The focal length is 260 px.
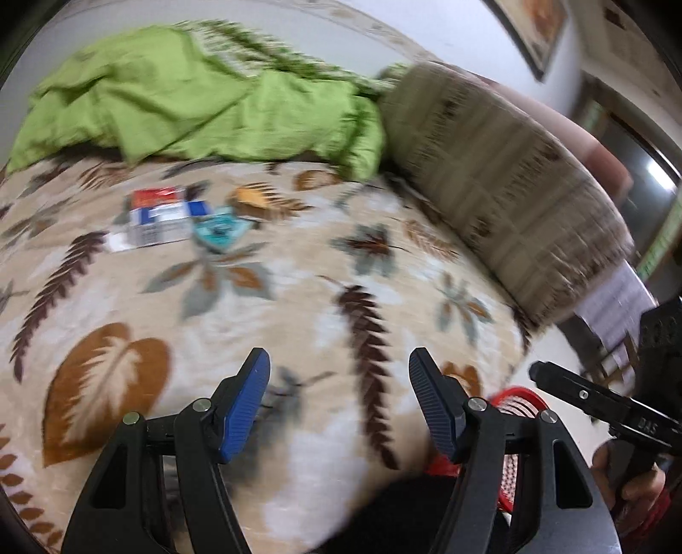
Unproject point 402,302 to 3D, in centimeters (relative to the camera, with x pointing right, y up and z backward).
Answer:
(8.6, -2.6, -35.5)

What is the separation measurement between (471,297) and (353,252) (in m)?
0.233

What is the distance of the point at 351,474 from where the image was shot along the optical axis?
0.592 feet

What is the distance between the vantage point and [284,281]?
313 millimetres

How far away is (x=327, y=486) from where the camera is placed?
0.547 ft

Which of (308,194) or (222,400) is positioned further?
(308,194)

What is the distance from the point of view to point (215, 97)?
1.380 ft

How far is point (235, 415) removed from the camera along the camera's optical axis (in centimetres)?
7.3

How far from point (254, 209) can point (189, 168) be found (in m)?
0.253

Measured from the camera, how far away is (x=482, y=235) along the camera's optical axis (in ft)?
1.785

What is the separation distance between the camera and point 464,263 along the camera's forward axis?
1.746ft

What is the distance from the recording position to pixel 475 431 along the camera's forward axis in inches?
2.47

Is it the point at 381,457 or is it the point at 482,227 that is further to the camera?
the point at 482,227

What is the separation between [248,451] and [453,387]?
0.540 ft

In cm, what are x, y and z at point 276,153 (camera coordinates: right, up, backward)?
(-15.2, 31.3, -55.9)

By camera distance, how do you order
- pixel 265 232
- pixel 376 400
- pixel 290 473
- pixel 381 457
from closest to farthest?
pixel 290 473 → pixel 381 457 → pixel 376 400 → pixel 265 232

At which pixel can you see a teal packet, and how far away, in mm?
[220,230], 310 mm
